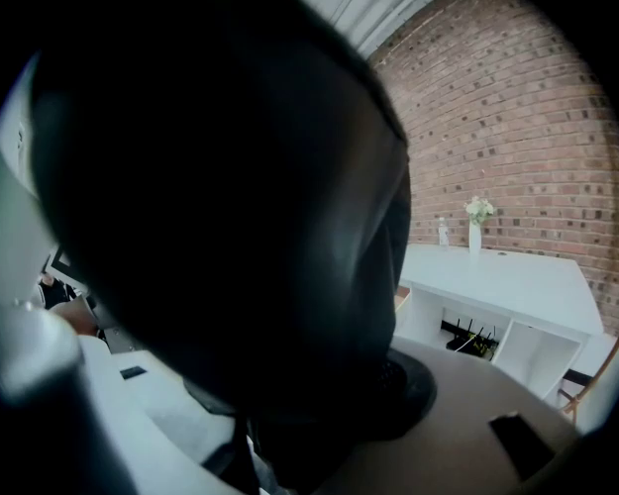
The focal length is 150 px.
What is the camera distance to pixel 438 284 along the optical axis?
0.54m

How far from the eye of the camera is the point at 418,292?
0.73 meters

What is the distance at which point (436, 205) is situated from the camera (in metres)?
0.89

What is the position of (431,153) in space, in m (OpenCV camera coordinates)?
(0.853, -0.667, 0.787)

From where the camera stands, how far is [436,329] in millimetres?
816

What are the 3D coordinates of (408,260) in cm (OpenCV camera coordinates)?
(64.8, 8.4, 87.4)

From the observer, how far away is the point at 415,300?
73.7 cm

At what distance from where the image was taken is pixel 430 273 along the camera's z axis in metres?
0.65

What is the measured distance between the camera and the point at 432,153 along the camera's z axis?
30.74 inches

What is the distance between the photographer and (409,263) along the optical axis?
83.1cm

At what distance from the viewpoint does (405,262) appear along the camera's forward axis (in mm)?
862
